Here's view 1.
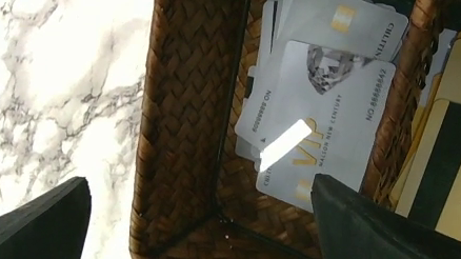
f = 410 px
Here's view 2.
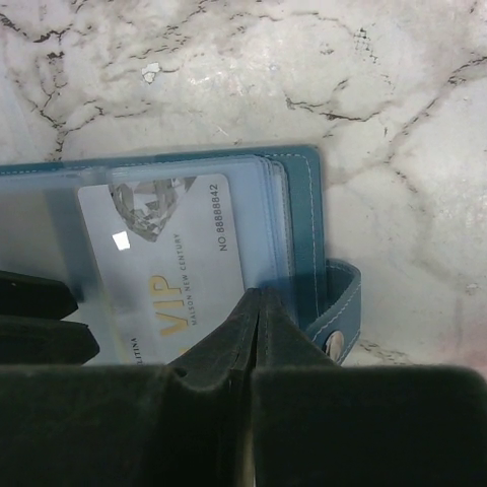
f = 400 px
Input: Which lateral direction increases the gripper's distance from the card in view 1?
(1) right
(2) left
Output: (2)
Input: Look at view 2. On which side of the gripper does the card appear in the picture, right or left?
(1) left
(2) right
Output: (1)
